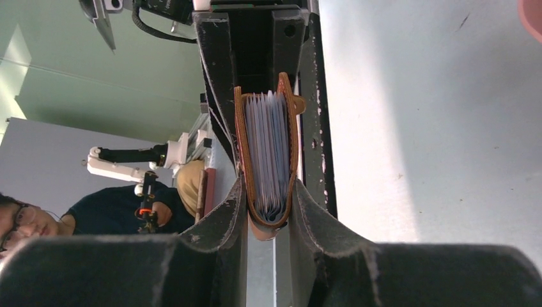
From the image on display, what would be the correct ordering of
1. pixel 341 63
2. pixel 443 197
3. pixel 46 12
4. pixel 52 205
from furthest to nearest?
pixel 52 205 → pixel 46 12 → pixel 341 63 → pixel 443 197

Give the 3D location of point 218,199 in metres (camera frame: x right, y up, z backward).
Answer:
(-0.134, -0.112, -0.680)

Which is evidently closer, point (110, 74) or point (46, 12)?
point (46, 12)

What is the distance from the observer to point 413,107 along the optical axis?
0.805ft

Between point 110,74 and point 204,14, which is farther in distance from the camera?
point 110,74

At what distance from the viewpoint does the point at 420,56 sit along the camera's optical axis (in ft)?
0.810

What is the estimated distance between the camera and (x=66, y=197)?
66.28 inches

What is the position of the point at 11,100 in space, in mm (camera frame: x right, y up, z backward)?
(-1719, 346, -1790)

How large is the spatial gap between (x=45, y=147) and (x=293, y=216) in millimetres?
2223

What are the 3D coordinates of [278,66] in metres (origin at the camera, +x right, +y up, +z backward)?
(0.004, 0.060, -0.192)

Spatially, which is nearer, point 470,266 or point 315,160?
point 470,266

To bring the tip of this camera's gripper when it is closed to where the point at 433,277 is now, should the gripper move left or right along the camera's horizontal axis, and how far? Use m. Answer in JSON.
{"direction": "right", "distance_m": 0.020}

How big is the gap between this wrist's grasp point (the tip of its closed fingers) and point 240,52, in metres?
0.104

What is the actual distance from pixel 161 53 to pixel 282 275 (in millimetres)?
1540

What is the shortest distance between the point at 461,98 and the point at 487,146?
1.68 inches

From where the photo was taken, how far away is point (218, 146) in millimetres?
762

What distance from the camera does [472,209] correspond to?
190mm

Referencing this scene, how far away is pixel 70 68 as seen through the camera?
5.334ft

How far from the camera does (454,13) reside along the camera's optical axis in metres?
0.225

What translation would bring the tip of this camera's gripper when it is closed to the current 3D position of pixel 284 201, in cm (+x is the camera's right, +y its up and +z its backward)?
(0.7, -0.6, 1.8)

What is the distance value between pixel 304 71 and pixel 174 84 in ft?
4.939

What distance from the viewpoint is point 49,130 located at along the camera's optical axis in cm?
182.8

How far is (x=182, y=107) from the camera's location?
74.21 inches

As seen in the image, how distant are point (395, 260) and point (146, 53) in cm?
179.5

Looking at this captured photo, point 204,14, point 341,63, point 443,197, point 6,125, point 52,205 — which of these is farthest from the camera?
point 6,125

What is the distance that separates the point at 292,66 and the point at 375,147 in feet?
0.440

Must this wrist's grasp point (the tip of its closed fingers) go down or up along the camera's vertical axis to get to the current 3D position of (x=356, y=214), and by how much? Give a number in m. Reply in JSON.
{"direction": "down", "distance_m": 0.046}
